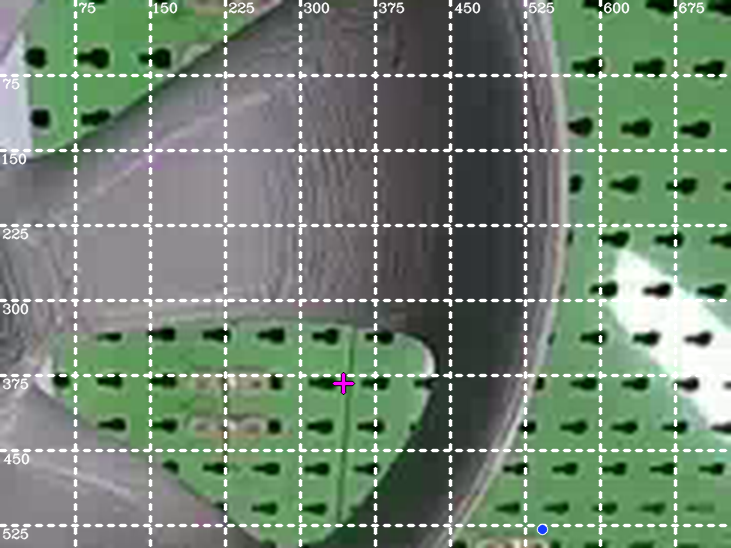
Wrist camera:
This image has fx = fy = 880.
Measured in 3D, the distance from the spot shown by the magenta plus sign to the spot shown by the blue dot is 28 cm.
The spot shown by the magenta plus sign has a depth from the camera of 83 cm.
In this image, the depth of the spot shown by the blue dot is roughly 94 cm.
